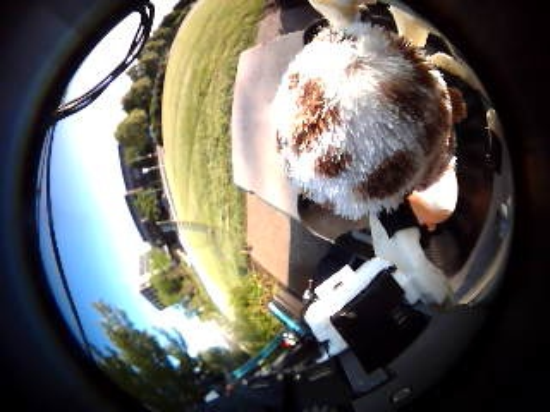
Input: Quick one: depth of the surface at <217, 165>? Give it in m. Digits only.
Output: 1.805
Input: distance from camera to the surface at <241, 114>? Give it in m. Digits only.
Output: 0.412
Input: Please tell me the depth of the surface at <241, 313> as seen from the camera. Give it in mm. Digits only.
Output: 1521
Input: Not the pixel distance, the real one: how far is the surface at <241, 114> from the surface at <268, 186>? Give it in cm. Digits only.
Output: 28.9
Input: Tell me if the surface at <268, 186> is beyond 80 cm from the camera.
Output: No
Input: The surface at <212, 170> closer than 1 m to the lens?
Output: No
